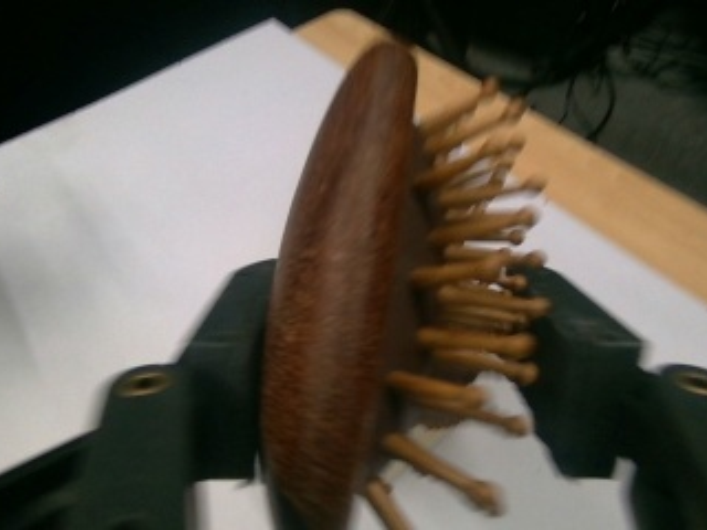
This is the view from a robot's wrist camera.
**Question:** What's the camera depth reading for the wooden hairbrush at (347, 299)?
**Answer:** 0.063 metres

**Question:** Of the spot at pixel (25, 334) and the spot at pixel (149, 100), which lies nearer to the camera?
**Answer:** the spot at pixel (25, 334)

**Question:** Checking: how far is the spot at pixel (226, 451) from my camera right now?
**Answer:** 0.074 metres

**Question:** What's the z-distance of the spot at pixel (447, 54) from the camera?
**Answer:** 1.461 metres

**Question:** Camera-to-spot at pixel (279, 142) range?
**Answer:** 0.436 metres

